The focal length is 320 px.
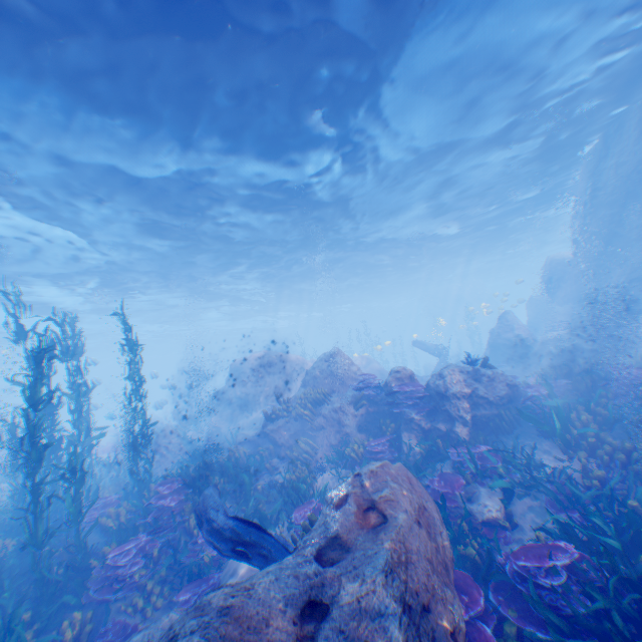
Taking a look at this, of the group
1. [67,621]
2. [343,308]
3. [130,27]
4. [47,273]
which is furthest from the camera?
[343,308]

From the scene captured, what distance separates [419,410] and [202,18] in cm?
1202

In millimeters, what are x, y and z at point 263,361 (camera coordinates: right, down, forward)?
(-4068, 2865, 22641)

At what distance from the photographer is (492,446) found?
29.2 ft

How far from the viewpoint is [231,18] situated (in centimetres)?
780

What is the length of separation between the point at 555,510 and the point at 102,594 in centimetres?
1008

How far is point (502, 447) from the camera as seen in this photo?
845cm

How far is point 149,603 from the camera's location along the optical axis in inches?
280

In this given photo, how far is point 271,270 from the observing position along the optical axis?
28516 mm

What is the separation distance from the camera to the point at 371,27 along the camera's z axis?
8.64 meters

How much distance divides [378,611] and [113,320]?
4100 centimetres

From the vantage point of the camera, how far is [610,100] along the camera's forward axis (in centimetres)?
1359

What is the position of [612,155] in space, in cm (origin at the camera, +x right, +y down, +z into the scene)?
(1438, -814, 1584)

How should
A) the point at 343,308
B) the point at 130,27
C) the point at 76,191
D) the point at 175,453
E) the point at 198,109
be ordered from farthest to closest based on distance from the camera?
the point at 343,308
the point at 175,453
the point at 76,191
the point at 198,109
the point at 130,27

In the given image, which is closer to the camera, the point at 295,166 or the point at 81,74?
the point at 81,74

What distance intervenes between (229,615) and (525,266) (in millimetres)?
58861

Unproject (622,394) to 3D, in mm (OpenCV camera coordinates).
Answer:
(8136, 1990, 8664)

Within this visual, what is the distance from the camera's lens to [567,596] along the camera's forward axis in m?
4.60

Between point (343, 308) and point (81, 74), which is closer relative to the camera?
point (81, 74)

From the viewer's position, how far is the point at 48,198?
13203mm

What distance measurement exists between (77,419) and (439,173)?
63.9ft

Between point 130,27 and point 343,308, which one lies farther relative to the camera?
point 343,308

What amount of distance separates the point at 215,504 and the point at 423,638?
408 centimetres
